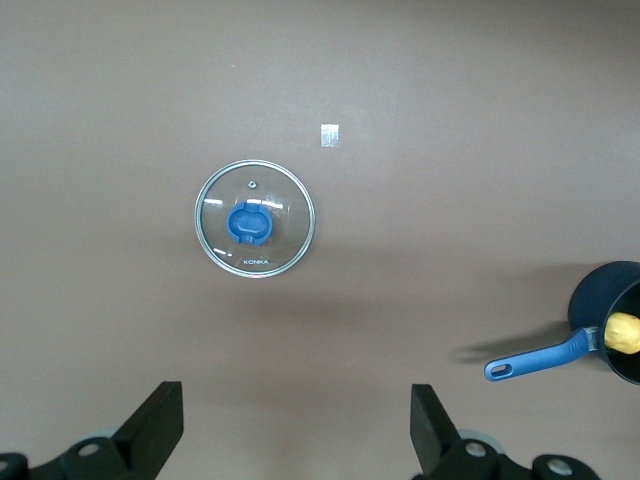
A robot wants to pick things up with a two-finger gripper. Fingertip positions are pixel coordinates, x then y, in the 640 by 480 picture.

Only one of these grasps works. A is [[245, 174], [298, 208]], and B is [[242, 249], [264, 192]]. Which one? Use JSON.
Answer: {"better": "B", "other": "misses"}

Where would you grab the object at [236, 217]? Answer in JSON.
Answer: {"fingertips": [[233, 199], [271, 243]]}

